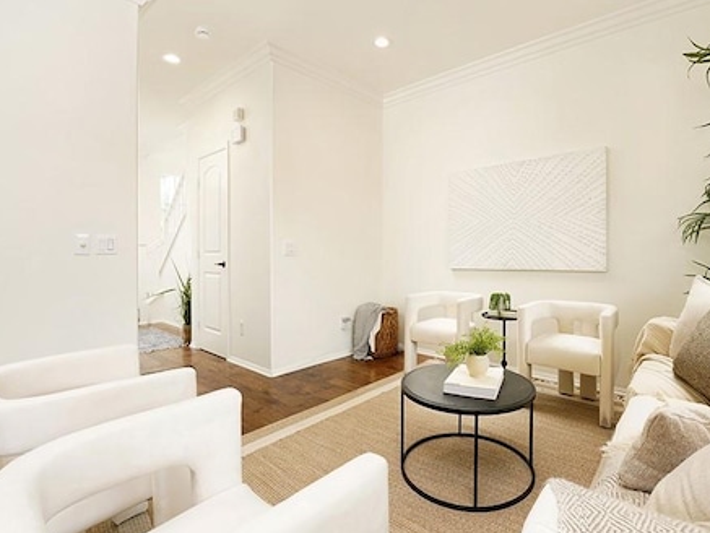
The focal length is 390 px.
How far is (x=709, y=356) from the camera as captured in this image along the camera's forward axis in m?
1.29

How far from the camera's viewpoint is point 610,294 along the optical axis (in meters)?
2.64

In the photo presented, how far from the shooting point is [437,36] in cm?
301

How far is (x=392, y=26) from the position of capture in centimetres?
293

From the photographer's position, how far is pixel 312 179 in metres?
3.69

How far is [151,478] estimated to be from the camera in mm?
1222

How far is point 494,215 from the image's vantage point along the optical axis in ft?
10.7

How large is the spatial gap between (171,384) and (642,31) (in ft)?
11.3

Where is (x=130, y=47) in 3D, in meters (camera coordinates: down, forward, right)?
(-1.37, 2.66, -1.36)

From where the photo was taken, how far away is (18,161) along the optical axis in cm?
238

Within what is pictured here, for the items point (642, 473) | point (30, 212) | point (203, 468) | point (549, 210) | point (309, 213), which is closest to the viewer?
point (642, 473)

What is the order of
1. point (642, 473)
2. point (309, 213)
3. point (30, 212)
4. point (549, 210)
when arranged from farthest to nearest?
point (309, 213)
point (549, 210)
point (30, 212)
point (642, 473)

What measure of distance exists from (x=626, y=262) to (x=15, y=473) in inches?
123

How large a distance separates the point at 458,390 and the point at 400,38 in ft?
9.02

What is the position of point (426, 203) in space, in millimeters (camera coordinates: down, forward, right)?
(-637, 3866, 759)

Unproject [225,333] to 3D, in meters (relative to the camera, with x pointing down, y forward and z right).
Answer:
(0.65, 4.13, -1.22)

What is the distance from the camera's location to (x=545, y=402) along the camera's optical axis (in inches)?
100

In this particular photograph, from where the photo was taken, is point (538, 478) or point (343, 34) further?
point (343, 34)

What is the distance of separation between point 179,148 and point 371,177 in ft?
11.0

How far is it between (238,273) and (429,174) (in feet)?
6.81

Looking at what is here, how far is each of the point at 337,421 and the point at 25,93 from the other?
2514mm

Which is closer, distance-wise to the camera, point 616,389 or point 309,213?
point 616,389

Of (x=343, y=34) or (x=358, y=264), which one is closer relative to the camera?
(x=343, y=34)
